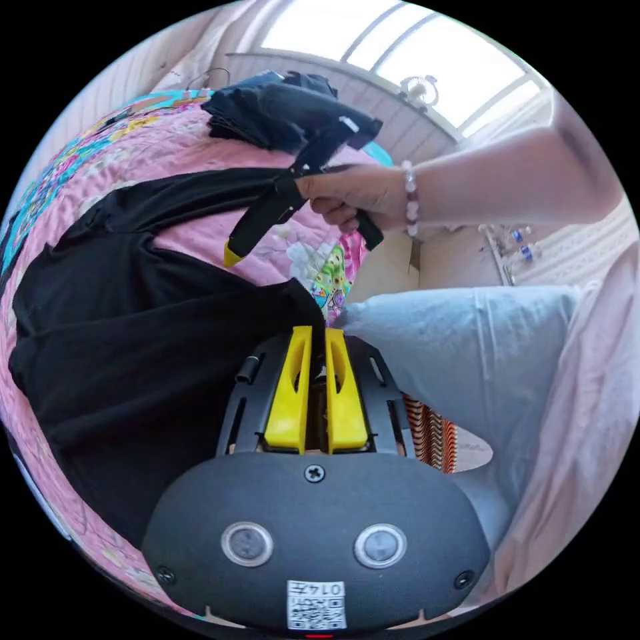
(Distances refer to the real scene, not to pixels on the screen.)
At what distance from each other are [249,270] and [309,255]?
0.136 m

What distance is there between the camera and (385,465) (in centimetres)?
4.8

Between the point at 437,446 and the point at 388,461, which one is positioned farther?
the point at 437,446

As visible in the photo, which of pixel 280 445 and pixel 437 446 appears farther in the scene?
pixel 437 446

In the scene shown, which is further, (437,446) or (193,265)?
(437,446)

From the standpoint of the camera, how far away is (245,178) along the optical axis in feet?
1.174

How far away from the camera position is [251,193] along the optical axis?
0.356 m

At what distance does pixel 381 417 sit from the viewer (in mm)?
69

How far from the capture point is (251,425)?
64 millimetres

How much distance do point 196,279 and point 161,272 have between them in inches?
2.70

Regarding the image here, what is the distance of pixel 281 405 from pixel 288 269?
0.313m

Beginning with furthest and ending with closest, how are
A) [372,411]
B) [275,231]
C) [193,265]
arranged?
[275,231] > [193,265] > [372,411]

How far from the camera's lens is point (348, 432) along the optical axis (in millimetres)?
64

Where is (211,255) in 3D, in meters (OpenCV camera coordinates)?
(-0.199, -0.127, 0.285)

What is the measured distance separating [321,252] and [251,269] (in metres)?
0.169

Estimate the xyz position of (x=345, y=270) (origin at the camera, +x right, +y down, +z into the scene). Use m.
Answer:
(0.056, -0.138, 0.446)

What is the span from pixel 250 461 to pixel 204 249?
35.2 cm

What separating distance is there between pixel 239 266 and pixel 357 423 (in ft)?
1.041

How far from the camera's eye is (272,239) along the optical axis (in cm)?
34.5

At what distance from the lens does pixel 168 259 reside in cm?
24.2

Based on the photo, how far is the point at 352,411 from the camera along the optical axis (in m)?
0.072

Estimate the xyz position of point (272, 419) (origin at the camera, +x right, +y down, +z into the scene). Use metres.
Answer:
(-0.020, 0.036, 0.067)

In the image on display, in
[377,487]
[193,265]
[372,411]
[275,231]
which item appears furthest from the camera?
[275,231]
